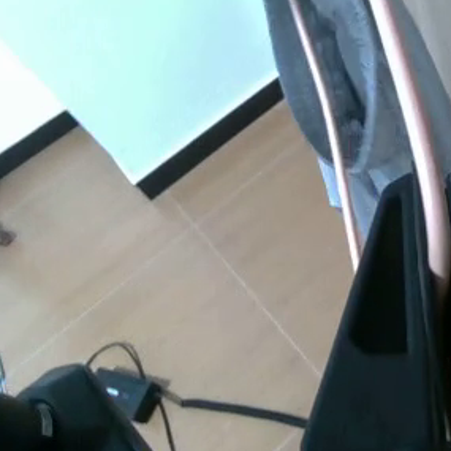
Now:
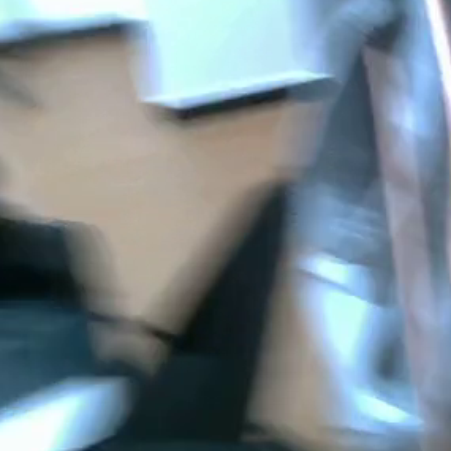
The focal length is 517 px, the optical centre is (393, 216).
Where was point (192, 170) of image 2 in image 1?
[195, 230]
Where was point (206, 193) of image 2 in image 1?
[219, 246]
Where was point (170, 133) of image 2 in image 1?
[159, 204]
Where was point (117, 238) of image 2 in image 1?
[157, 326]
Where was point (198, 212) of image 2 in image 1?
[220, 268]
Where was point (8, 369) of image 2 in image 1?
out of view
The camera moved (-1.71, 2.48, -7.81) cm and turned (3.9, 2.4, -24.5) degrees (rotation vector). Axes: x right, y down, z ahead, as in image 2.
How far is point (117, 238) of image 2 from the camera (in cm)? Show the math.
Match in image 1: (157, 326)
Lens distortion: small
Corrected for the turn = (157, 326) rotated by (-3.9, -2.4, 24.5) degrees = (95, 248)
Shift in x = 95 - 117 = -22 px
Pixels from centre = 95 - 393 = -298 px
Depth = (focal length * move right - pixels from centre * move ahead) / shift = (517 * (-1.71) - (-298) * (-7.81)) / (-22) = (-884.07 - 2327.38) / (-22) = -3211.45 / (-22) = 146.0 cm
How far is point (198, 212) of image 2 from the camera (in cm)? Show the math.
Match in image 1: (220, 268)
Lens distortion: small
Corrected for the turn = (220, 268) rotated by (-3.9, -2.4, 24.5) degrees = (182, 221)
Shift in x = 182 - 198 = -16 px
Pixels from centre = 182 - 393 = -211 px
Depth = (focal length * move right - pixels from centre * move ahead) / shift = (517 * (-1.71) - (-211) * (-7.81)) / (-16) = (-884.07 - 1647.91) / (-16) = -2531.98 / (-16) = 158.2 cm
